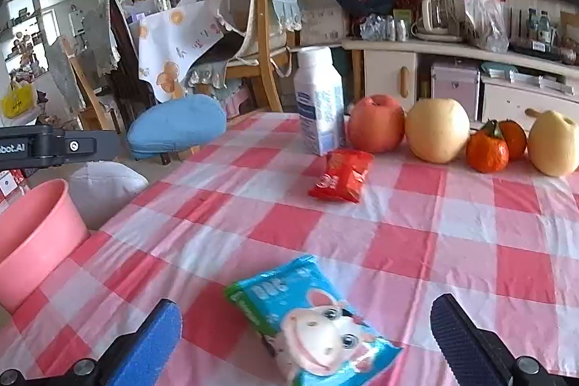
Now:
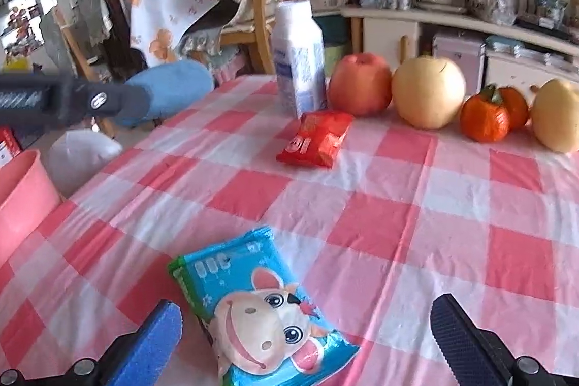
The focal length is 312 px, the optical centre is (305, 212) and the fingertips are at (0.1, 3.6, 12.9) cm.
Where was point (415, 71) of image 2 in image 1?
[426, 112]
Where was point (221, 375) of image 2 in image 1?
[291, 379]
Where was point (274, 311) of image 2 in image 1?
[332, 323]
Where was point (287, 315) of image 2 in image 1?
[343, 325]
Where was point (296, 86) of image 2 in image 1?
[319, 126]
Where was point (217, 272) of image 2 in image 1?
[277, 294]
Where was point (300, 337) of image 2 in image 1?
[355, 343]
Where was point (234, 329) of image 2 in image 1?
[300, 339]
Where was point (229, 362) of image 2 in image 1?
[298, 367]
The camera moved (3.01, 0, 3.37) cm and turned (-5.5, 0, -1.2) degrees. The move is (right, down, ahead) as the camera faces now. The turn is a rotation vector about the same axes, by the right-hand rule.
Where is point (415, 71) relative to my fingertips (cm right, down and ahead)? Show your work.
Match in image 1: (426, 112)
Lens distortion: large, but it has little effect on this depth
Corrected for the turn = (426, 112) rotated by (5.5, 0, 1.2) degrees = (433, 81)
Parallax in x = 433 - 415 = 18 px
Pixels from centre = 433 - 305 = 128 px
Depth = (focal length * move right - pixels from centre * move ahead) / parallax = (312 * 3.01 - 128 * 3.37) / 18 = (939.12 - 431.36) / 18 = 507.76 / 18 = 28.2 cm
Right of the camera ~ 11.3 cm
Down from the camera ~ -14.4 cm
Offset = (right, down, depth) - fingertips = (11.3, -14.4, 28.2) - (0.1, 3.6, 12.9) = (11.2, -18.0, 15.3) cm
Between the fingers? no
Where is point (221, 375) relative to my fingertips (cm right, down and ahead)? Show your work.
Match in image 1: (291, 379)
Lens distortion: too large to triangulate
Estimated depth ~ 12.8 cm
Right of the camera ~ -3.9 cm
Down from the camera ~ 7.6 cm
Offset = (right, down, depth) - fingertips = (-3.9, 7.6, 12.8) - (0.1, 3.6, 12.9) = (-4.0, 4.0, -0.1) cm
Between the fingers? no
